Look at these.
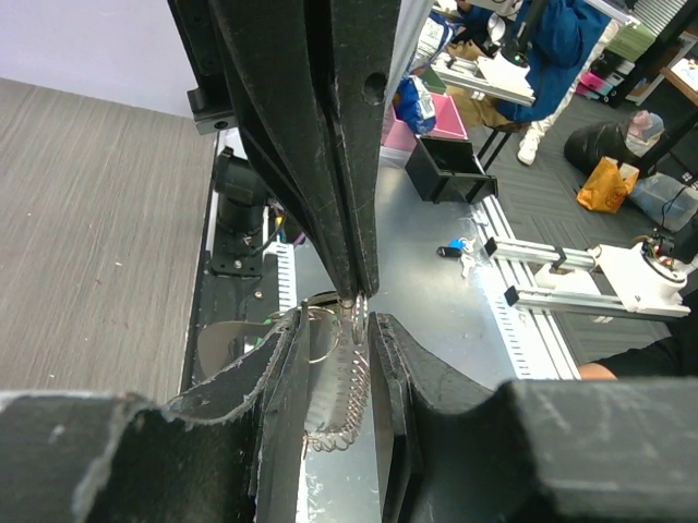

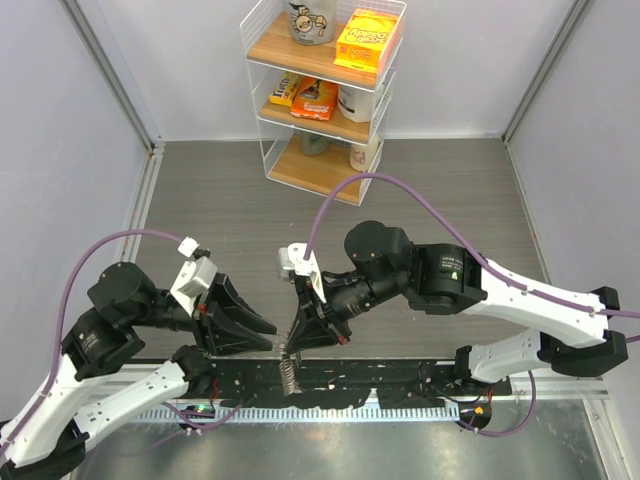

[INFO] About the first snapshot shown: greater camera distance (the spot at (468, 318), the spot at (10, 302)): The spot at (468, 318).
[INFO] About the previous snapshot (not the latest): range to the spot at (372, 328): 5.3 inches.
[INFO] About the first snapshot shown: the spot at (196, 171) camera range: 27.6 inches.
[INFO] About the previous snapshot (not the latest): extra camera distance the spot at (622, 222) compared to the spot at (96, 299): 89.3 inches.
